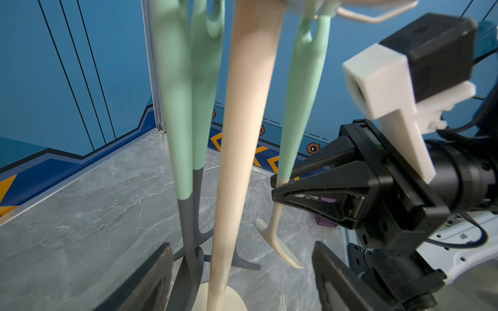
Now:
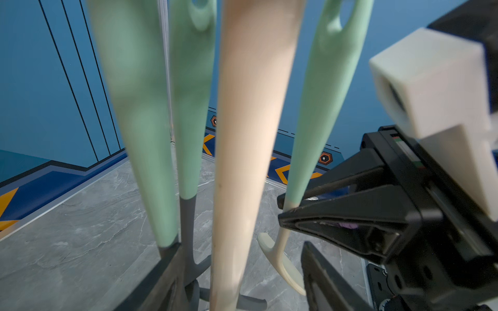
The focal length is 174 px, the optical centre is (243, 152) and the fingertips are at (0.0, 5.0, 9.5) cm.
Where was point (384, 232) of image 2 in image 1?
[354, 198]
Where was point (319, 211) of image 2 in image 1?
[305, 184]
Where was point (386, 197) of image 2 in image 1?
[355, 169]
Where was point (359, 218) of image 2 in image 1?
[335, 187]
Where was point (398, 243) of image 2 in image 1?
[364, 206]
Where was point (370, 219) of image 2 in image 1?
[343, 186]
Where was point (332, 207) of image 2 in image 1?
[315, 180]
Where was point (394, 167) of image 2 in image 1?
[362, 148]
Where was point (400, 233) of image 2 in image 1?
[365, 196]
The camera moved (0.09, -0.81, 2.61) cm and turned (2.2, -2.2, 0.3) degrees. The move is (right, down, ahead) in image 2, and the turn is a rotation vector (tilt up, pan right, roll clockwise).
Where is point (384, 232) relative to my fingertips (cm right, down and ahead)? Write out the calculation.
Same point in image 1: (354, 198)
Lens distortion: small
Without the rotation = (354, 198) rotated by (-2.2, 2.2, -0.3) degrees = (365, 206)
Shift in y = 206 - 232 = -26 px
Pixels from centre = 206 - 152 = 54 px
Depth = (focal length * move down - pixels from centre * move ahead) / shift = (174 * (-0.81) - 54 * 2.61) / (-26) = (-140.94 - 140.94) / (-26) = -281.88 / (-26) = 10.8 cm
Right of the camera ≈ 8.8 cm
Down from the camera ≈ 4.7 cm
From the fingertips = (right, down, depth) - fingertips = (8.8, 4.7, 10.8) - (0.0, 5.0, 9.5) = (8.8, -0.3, 1.3) cm
Is that point where the fingertips would close? no
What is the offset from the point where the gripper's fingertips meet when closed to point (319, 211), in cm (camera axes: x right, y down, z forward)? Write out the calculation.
Same point in image 1: (305, 184)
Lens distortion: small
Without the rotation = (305, 184) rotated by (-2.2, 2.2, -0.3) degrees = (313, 191)
Shift in y = 191 - 211 = -20 px
Pixels from centre = 191 - 152 = 39 px
Depth = (focal length * move down - pixels from centre * move ahead) / shift = (174 * (-0.81) - 39 * 2.61) / (-20) = (-140.94 - 101.79) / (-20) = -242.73 / (-20) = 12.1 cm
Right of the camera ≈ 5.3 cm
Down from the camera ≈ 3.9 cm
From the fingertips = (right, down, depth) - fingertips = (5.3, 3.9, 12.1) - (0.0, 5.0, 9.5) = (5.3, -1.1, 2.6) cm
Is that point where the fingertips would close? no
